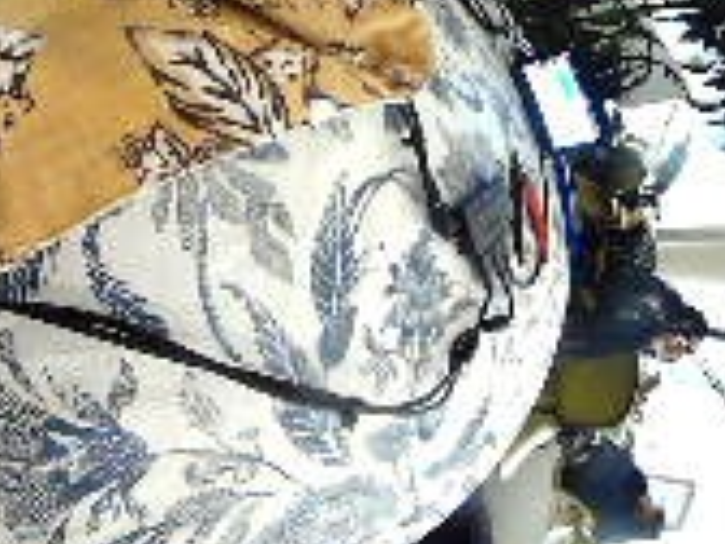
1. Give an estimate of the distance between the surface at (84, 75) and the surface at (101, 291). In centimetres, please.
8.6 cm
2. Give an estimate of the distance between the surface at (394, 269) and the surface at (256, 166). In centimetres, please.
10.3 cm
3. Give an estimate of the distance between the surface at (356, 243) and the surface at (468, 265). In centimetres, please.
11.8 cm
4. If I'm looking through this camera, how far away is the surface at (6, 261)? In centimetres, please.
6.5 cm
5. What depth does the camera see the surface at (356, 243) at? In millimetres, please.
186 mm
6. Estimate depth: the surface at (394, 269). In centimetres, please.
20.6 cm
